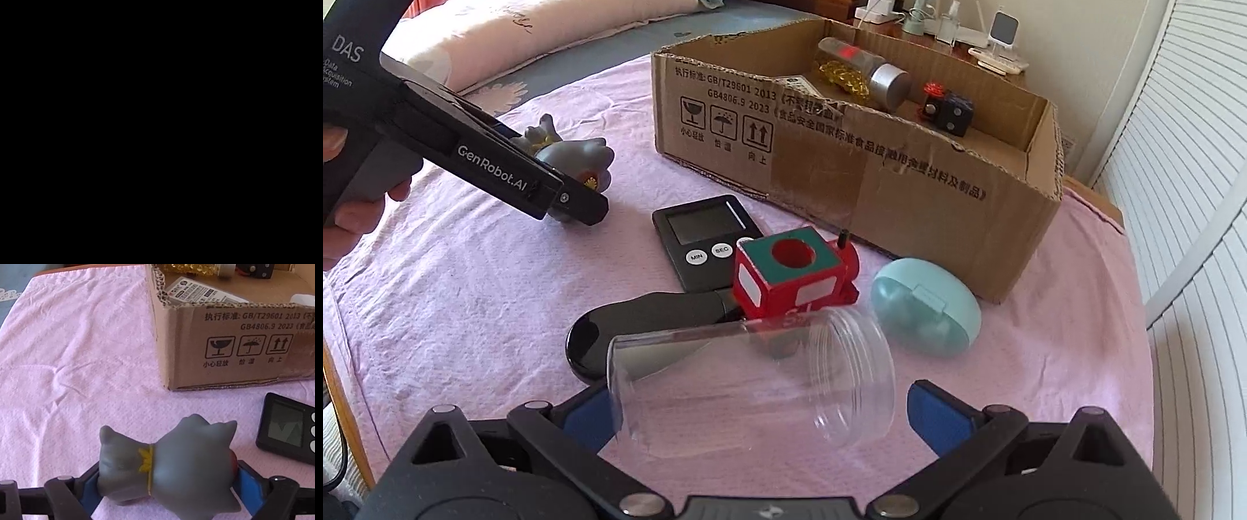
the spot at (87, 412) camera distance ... 0.195 m
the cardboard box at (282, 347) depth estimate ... 0.186 m
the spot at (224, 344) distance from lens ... 0.177 m
